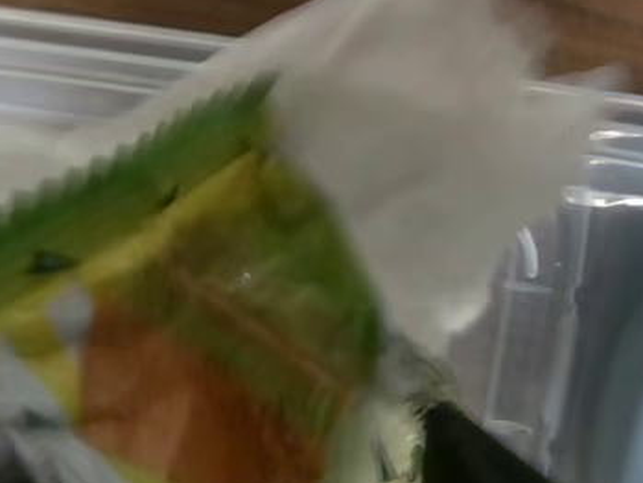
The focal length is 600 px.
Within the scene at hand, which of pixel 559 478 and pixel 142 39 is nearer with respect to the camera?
pixel 142 39

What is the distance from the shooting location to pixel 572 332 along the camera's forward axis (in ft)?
0.65

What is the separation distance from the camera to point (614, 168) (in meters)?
0.20

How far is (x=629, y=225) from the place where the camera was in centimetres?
19.9

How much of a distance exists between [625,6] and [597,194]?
6.0cm

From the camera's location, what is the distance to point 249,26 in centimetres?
18.6

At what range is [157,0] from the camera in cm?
18.2

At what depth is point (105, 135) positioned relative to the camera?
181mm

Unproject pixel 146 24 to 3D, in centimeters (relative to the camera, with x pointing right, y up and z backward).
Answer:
(-5.6, 6.9, -18.2)

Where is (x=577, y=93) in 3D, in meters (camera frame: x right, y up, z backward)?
(0.079, 0.047, -0.195)

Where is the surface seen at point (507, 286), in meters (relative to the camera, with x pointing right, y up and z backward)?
(0.058, -0.014, -0.197)

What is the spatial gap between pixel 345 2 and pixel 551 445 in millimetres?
156

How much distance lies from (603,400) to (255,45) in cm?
16.1

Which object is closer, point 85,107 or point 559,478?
point 85,107

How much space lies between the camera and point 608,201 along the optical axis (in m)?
0.20

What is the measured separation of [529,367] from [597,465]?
43mm

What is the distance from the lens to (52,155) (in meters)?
0.18

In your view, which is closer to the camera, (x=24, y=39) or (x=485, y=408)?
(x=24, y=39)

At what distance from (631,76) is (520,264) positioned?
7.0cm

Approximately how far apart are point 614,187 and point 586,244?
0.066 ft

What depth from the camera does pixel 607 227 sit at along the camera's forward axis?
0.650ft
